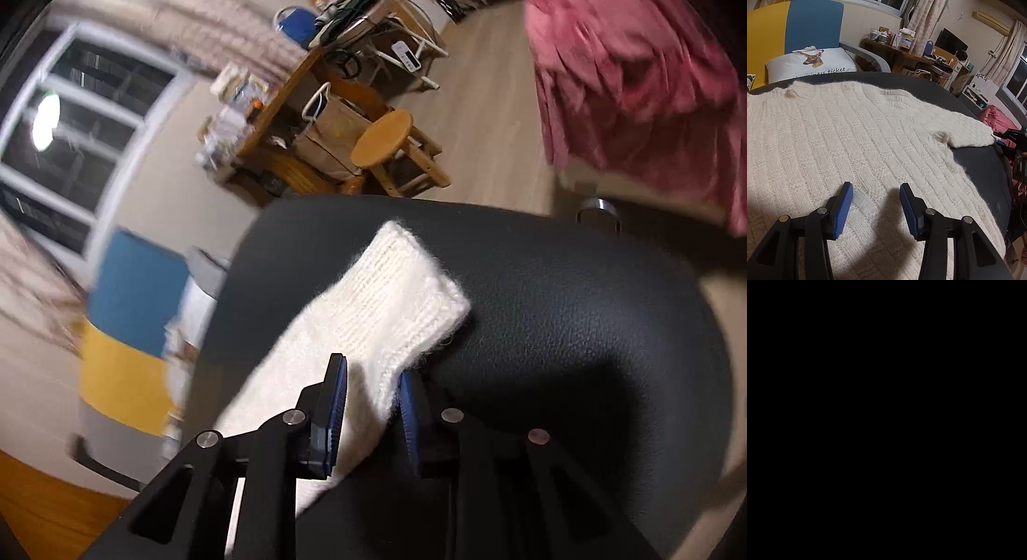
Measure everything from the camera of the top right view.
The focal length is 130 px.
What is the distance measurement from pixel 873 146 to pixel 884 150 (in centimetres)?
1.3

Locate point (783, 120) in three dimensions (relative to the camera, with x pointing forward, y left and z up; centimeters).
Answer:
(13.0, 13.0, 2.8)

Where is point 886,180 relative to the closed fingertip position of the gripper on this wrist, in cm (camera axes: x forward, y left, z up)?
(0.3, -1.1, 0.5)

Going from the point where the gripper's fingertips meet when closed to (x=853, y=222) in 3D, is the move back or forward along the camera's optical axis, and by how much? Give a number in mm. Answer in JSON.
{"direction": "back", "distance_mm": 37}

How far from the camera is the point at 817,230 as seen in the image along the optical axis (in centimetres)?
5.0

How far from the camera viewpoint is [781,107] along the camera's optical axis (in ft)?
0.469

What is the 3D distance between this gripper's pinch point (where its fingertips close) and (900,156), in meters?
0.048

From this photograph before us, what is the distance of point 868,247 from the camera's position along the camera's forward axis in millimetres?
79

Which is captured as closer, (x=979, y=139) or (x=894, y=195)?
(x=894, y=195)

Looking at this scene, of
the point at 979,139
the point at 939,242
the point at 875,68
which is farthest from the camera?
the point at 875,68

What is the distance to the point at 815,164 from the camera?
11.3 centimetres

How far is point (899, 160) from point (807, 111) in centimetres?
13.8

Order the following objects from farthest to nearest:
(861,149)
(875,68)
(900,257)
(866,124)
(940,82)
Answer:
1. (940,82)
2. (875,68)
3. (866,124)
4. (861,149)
5. (900,257)

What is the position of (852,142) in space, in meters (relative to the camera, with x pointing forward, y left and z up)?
(0.147, 0.038, -0.003)

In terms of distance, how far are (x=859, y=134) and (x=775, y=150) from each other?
10.0cm

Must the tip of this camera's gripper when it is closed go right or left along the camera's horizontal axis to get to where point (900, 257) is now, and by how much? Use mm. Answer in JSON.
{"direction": "right", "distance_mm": 25}

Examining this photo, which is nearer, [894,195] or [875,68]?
[894,195]

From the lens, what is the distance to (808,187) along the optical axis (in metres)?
0.095

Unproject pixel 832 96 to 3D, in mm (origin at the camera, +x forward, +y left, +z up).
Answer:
(195, 86, 73)

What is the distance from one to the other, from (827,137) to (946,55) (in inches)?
83.90

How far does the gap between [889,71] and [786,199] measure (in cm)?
64.3

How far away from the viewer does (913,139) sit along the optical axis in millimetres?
186

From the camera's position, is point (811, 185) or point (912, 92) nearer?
point (811, 185)

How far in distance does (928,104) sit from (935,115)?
0.123 feet

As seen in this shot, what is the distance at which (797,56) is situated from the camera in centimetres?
45.8

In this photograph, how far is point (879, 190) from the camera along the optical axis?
120 millimetres

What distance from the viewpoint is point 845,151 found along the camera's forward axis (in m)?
0.135
